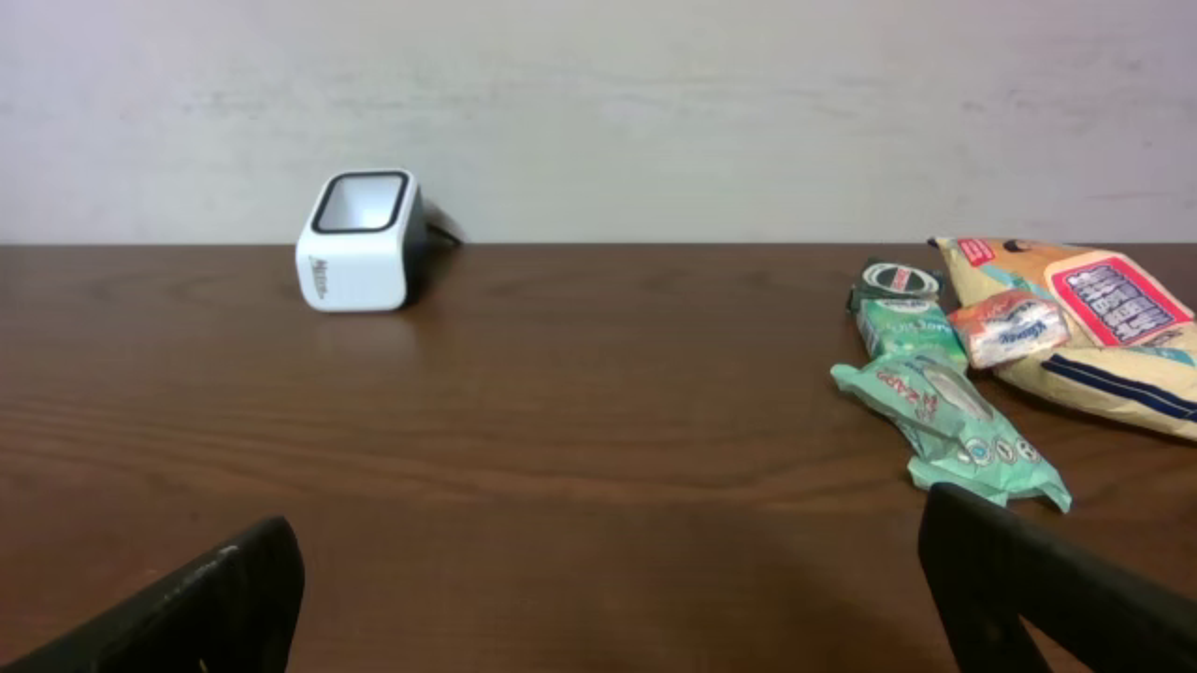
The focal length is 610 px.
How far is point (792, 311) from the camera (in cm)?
50.2
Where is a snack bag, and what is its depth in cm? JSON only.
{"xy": [1012, 326], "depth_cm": 37.0}
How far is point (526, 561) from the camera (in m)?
0.296
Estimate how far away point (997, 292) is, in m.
0.436
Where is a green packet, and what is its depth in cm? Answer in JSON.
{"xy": [975, 455], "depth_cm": 30.3}
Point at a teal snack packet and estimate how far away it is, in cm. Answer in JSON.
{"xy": [904, 326], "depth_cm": 41.4}
